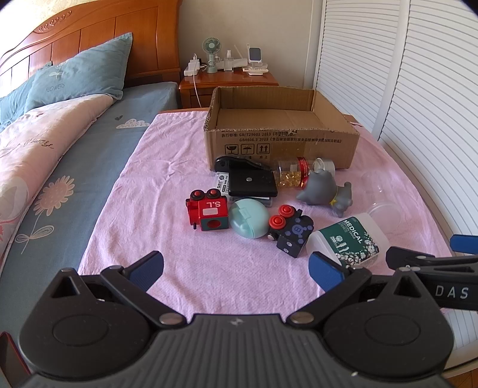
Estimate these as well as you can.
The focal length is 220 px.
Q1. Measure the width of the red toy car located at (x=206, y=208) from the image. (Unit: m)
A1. about 0.050 m

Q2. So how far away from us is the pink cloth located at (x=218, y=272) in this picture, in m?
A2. about 0.239 m

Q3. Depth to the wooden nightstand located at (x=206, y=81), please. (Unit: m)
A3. about 0.947 m

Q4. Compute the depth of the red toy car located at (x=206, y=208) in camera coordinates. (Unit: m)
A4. about 0.271 m

